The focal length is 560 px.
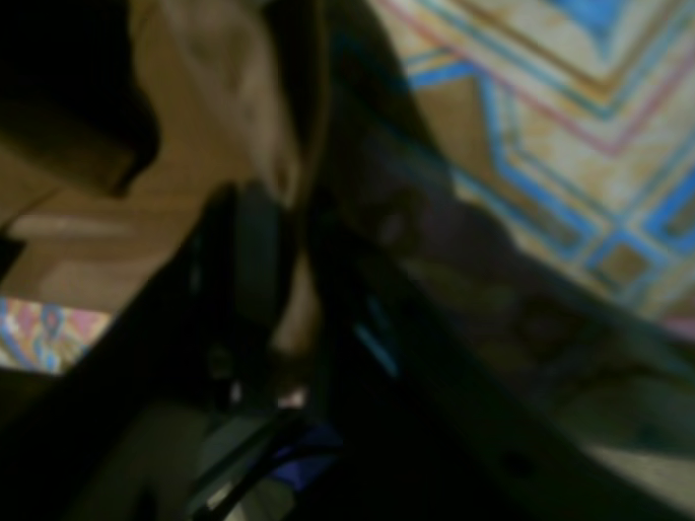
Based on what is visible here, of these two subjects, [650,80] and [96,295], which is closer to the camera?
[650,80]

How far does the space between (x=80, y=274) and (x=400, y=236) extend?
0.105 m

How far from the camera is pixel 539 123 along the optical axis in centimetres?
9.8

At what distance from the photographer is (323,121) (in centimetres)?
10.7

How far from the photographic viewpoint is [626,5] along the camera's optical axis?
0.088 metres

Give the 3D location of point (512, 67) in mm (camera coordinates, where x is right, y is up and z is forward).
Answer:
(27, 33, 98)

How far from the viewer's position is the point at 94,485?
54 mm

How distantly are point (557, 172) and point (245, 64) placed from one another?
0.060 meters

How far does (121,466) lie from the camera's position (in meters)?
0.059

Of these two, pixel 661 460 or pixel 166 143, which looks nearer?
pixel 661 460

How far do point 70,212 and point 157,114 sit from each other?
48 mm

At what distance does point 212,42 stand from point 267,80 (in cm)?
1.6

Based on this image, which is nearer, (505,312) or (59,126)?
(505,312)

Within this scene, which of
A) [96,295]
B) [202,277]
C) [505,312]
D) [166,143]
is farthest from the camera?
[96,295]

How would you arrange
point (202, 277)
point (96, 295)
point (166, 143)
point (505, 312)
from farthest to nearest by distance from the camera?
point (96, 295) → point (166, 143) → point (505, 312) → point (202, 277)

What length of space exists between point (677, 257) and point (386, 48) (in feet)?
0.201

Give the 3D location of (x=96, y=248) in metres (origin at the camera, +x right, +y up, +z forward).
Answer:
(-0.074, 0.003, 0.156)

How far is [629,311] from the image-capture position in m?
0.100

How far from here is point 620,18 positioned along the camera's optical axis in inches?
3.51

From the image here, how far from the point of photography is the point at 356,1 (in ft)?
0.352

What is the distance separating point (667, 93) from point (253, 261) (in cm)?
6.9

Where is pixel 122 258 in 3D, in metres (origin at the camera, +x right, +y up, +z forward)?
(-0.064, 0.000, 0.152)

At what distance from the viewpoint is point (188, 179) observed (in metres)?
0.131
